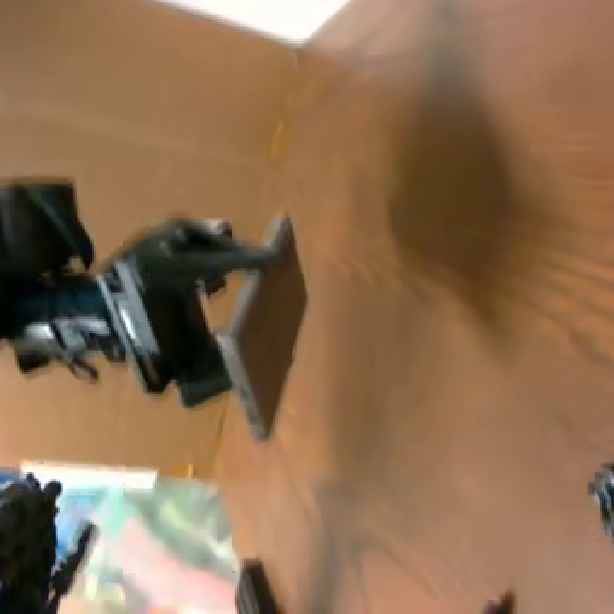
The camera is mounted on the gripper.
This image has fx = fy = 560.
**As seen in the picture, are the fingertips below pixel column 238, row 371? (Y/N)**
Y.

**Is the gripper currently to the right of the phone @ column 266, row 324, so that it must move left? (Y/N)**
Y

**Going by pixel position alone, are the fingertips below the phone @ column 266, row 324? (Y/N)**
Y.

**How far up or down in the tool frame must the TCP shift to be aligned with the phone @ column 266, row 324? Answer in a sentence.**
For the arm to point straight at the phone @ column 266, row 324, its up/down shift in gripper coordinates is 7.7 centimetres down.

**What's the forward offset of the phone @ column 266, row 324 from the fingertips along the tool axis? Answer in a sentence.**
The fingertips would come level with the phone @ column 266, row 324 after a forward move of 22.4 centimetres.

